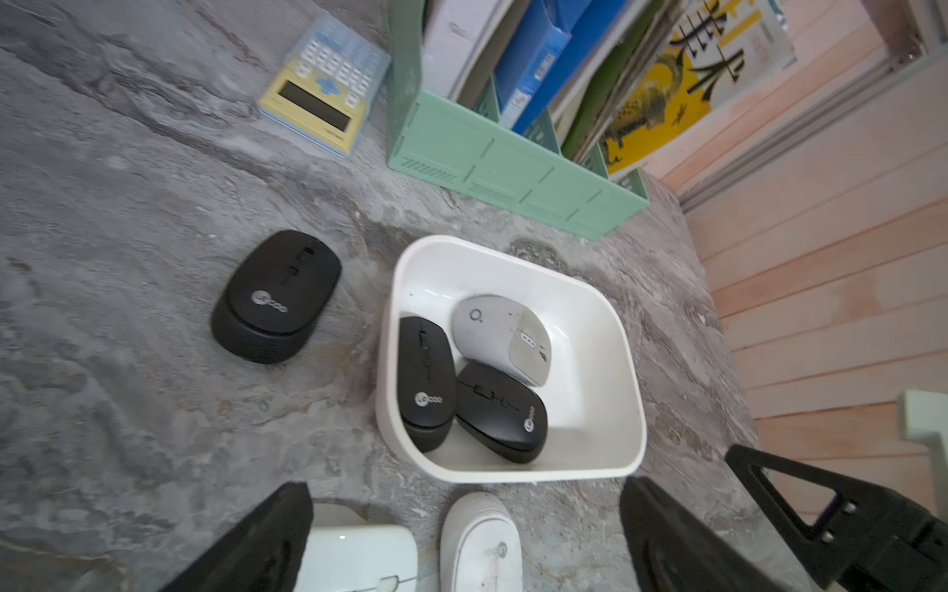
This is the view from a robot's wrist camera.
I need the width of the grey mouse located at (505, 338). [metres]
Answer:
I'd estimate 0.063 metres.
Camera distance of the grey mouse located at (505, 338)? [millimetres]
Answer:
It's roughly 289 millimetres from the lens.
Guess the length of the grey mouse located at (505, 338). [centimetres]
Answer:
10.1 centimetres.
